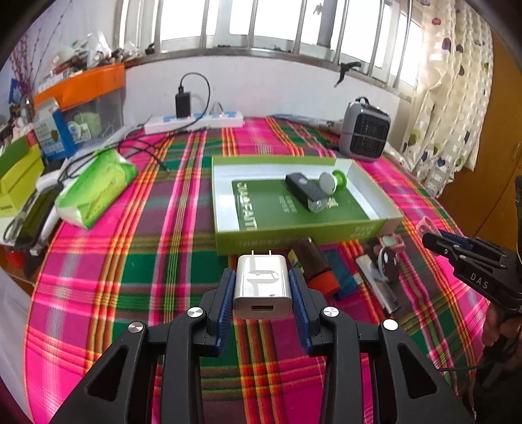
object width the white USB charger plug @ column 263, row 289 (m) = 0.029
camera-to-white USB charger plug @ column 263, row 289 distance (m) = 0.101
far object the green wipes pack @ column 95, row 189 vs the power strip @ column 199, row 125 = power strip
